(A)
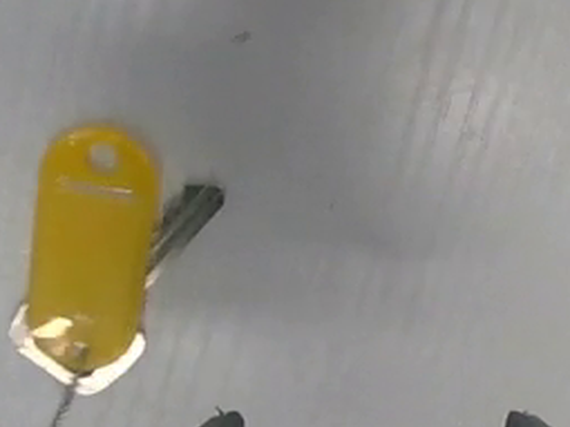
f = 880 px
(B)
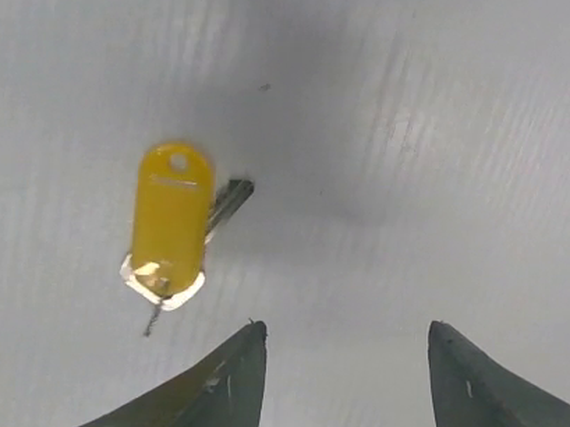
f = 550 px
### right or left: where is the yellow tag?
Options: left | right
left

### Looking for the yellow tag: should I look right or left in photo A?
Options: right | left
left

